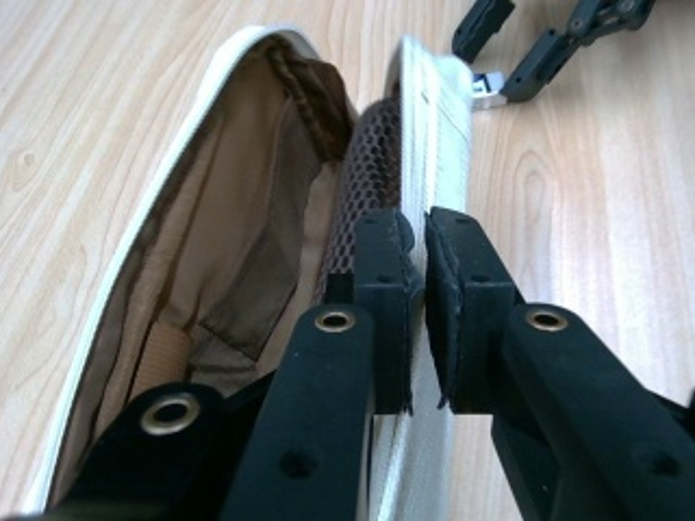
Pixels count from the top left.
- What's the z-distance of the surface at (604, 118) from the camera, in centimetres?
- Estimated at 25.3 centimetres.
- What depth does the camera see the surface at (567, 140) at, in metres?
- I'd say 0.250 metres.
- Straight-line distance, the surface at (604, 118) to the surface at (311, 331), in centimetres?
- The distance is about 25.0 centimetres.
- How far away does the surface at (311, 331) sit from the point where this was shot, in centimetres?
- Close to 7.5 centimetres.
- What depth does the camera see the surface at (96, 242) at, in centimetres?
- Looks like 27.0 centimetres.
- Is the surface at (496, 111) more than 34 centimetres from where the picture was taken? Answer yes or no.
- no
